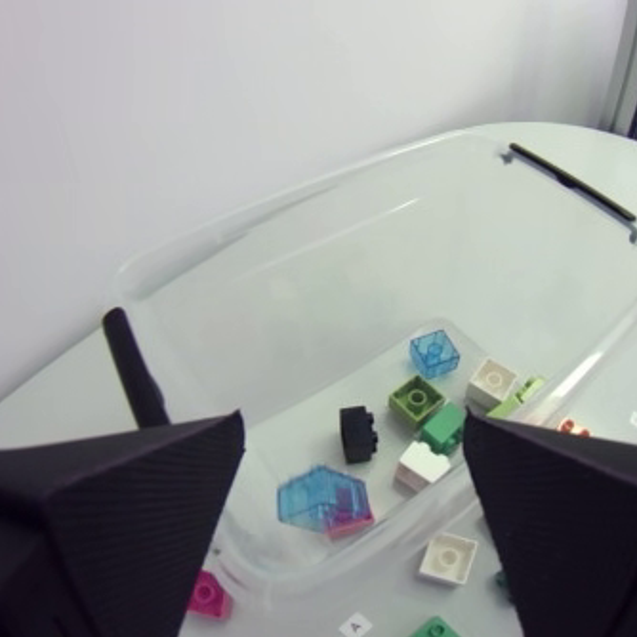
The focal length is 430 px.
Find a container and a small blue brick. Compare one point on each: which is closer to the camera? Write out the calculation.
Container: pixel (561, 227), depth ≈ 27.2 cm
Small blue brick: pixel (431, 353), depth ≈ 34.9 cm
Comparison: 27.2 < 34.9
Closer: container
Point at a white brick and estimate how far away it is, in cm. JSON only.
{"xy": [424, 464], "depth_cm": 27.9}
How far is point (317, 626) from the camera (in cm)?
23.1
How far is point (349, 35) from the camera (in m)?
0.45
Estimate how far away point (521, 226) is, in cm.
30.0
